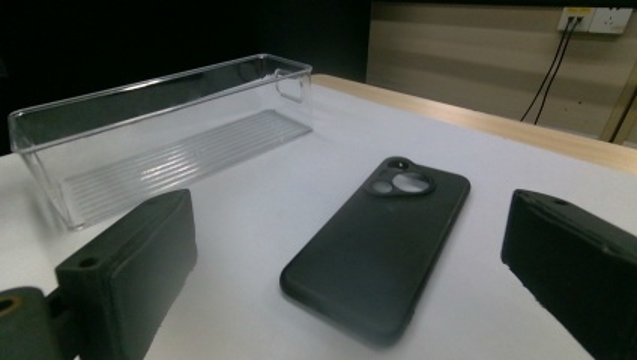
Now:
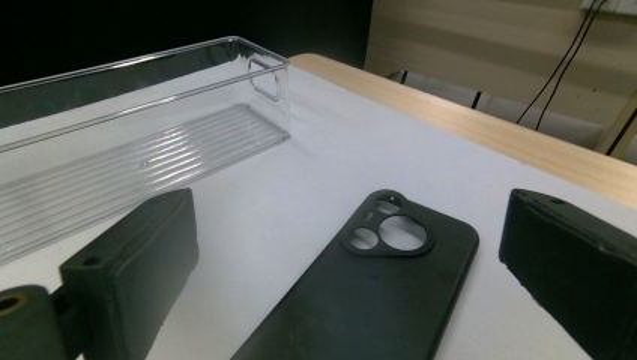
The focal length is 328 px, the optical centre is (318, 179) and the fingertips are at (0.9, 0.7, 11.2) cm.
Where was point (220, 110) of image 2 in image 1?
[251, 115]
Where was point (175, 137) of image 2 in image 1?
[217, 134]
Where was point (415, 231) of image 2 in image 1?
[420, 181]
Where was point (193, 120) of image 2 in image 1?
[230, 123]
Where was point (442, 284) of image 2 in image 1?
[442, 211]
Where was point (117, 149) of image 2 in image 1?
[172, 144]
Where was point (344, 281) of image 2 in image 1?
[369, 211]
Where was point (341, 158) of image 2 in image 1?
[357, 142]
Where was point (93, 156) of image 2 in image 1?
[156, 150]
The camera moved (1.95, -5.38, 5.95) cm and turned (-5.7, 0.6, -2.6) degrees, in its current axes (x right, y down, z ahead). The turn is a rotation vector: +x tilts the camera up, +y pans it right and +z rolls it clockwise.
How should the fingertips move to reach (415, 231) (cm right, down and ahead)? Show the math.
Same point in image 1: (420, 181)
Lens distortion: small
With the camera's turn undone = (420, 181) rotated by (5.7, -0.6, 2.6) degrees = (417, 153)
Parallax in y = 153 - 231 = -78 px
Pixels from centre = 153 - 179 = -26 px
Depth = (focal length * move down - pixels from centre * move ahead) / parallax = (328 * (-5.38) - (-26) * 5.95) / (-78) = (-1764.64 - (-154.7)) / (-78) = -1609.94 / (-78) = 20.6 cm
Right of the camera = (x - centre x) * depth / focal length = (415 - 318) * 20.6 / 328 = 6.1 cm
Down from the camera = (y - centre y) * depth / focal length = (231 - 179) * 20.6 / 328 = 3.3 cm
Offset = (right, down, depth) - fingertips = (6.1, 3.3, 20.6) - (0.9, 0.7, 11.2) = (5.2, 2.6, 9.4) cm
Between the fingers? no
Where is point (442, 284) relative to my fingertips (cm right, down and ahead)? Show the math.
Same point in image 1: (442, 211)
Lens distortion: small
With the camera's turn undone = (442, 211) rotated by (5.7, -0.6, 2.6) degrees = (437, 184)
Parallax in y = 184 - 284 = -100 px
Pixels from centre = 184 - 179 = 5 px
Depth = (focal length * move down - pixels from centre * move ahead) / parallax = (328 * (-5.38) - 5 * 5.95) / (-100) = (-1764.64 - 29.75) / (-100) = -1794.39 / (-100) = 17.9 cm
Right of the camera = (x - centre x) * depth / focal length = (442 - 318) * 17.9 / 328 = 6.8 cm
Down from the camera = (y - centre y) * depth / focal length = (284 - 179) * 17.9 / 328 = 5.7 cm
Offset = (right, down, depth) - fingertips = (6.8, 5.7, 17.9) - (0.9, 0.7, 11.2) = (5.9, 5.0, 6.7) cm
Between the fingers? no
